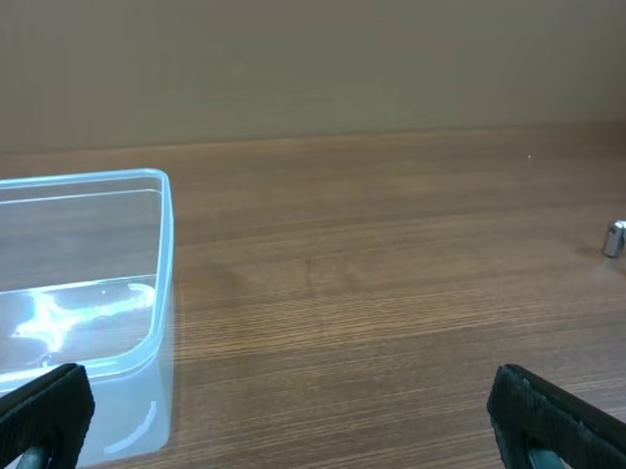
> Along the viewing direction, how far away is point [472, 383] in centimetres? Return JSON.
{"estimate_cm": 29.1}
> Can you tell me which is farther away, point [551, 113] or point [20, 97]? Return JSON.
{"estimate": "point [551, 113]"}
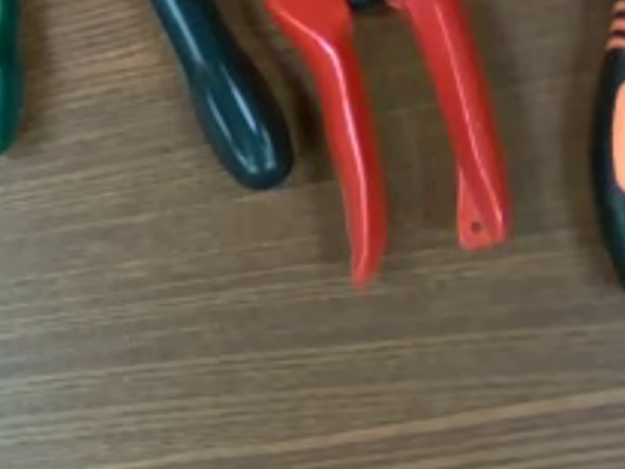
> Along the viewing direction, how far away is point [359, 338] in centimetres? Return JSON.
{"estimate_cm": 30.7}
